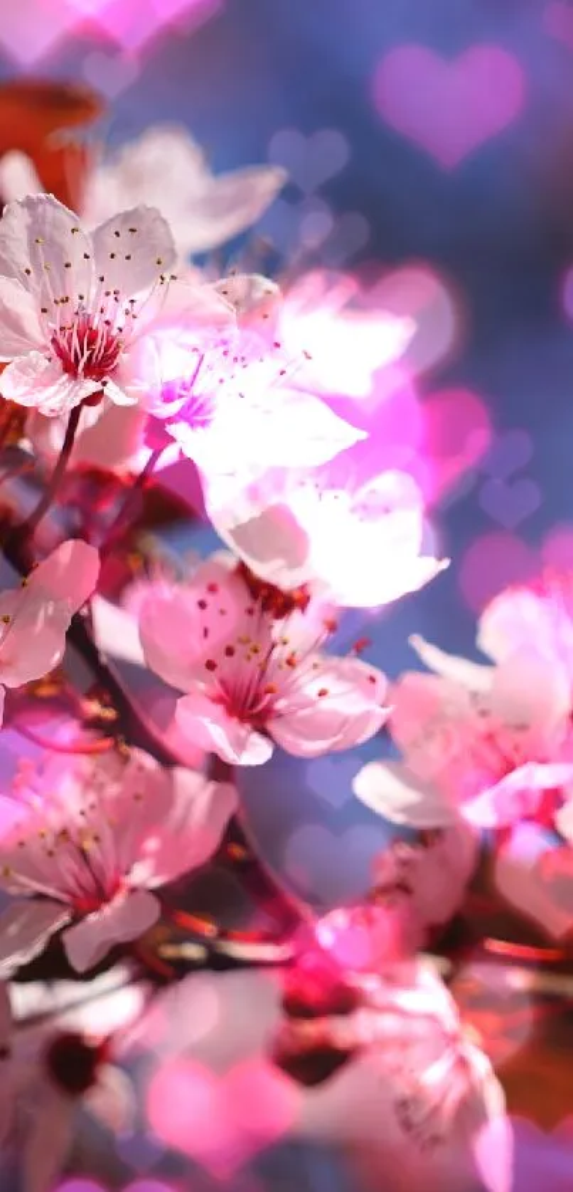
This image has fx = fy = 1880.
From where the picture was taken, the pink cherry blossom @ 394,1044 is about 0.19 meters away.
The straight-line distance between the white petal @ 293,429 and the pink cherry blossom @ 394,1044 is 0.06 meters.
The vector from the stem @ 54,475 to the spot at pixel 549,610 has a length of 0.05 meters.
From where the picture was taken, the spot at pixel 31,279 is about 0.16 meters away.
